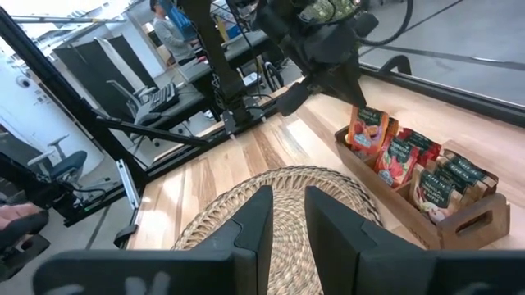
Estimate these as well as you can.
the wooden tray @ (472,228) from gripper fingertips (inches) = 10
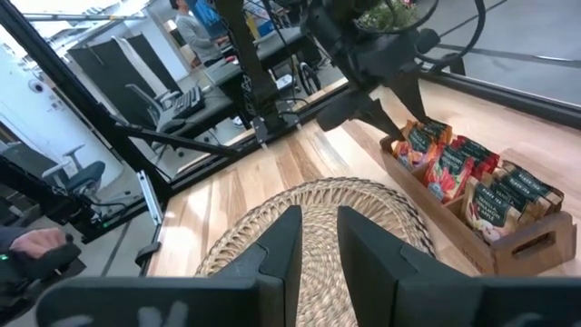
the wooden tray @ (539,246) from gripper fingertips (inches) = 10
